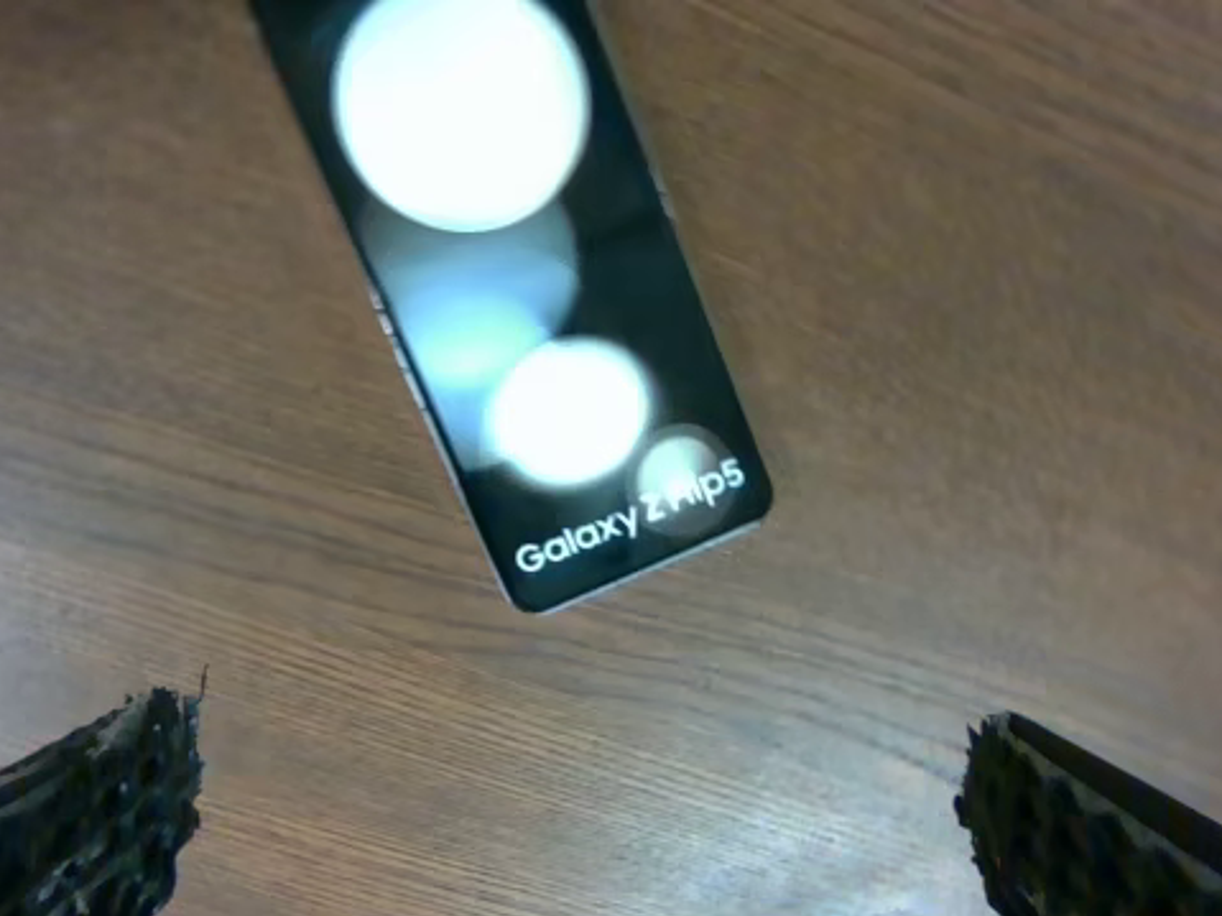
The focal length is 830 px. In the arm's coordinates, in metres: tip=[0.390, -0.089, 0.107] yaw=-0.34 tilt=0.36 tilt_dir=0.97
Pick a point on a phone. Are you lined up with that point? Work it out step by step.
Phone: at (457, 103)
Where the gripper would land: (551, 551)
Offset right in the picture ≈ -0.022 m
Offset up in the picture ≈ 0.105 m
Picture right, in the arm's axes = (cos(yaw), sin(yaw)) = (cos(-0.34), sin(-0.34)) = (0.943, -0.333)
Picture up, in the arm's axes = (-sin(yaw), cos(yaw)) = (0.333, 0.943)
Move = offset right * picture right + offset up * picture up = -0.022 * (0.943, -0.333) + 0.105 * (0.333, 0.943) = (0.014, 0.106) m
Goal = tip + move = (0.390, -0.089) + (0.014, 0.106) = (0.404, 0.017) m
Length of the move = sqrt(0.014^2 + 0.106^2) = 0.107 m
Lined up (within 0.02 m)? 0.107 >= 0.02, so no
